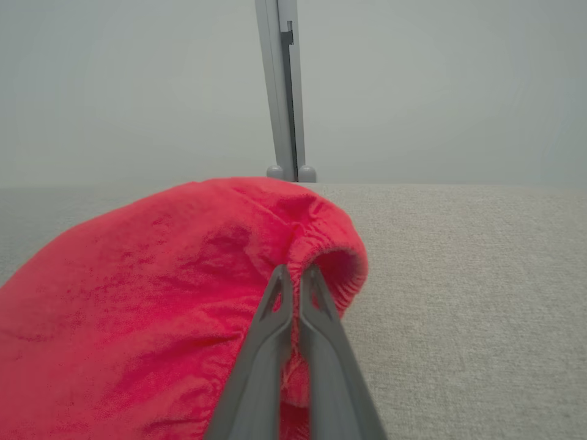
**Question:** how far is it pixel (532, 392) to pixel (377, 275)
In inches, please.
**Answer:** 4.1 inches.

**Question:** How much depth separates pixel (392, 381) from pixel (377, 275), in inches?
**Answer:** 2.5 inches.

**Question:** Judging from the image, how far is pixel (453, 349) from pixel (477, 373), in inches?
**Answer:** 0.6 inches.

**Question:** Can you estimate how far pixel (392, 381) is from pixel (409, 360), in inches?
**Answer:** 0.6 inches.

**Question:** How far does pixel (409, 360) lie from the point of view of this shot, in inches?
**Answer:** 6.3 inches.

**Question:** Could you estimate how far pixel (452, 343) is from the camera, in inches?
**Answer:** 6.6 inches.

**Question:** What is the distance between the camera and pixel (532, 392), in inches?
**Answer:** 5.6 inches.

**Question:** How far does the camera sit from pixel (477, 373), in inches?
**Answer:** 6.0 inches.

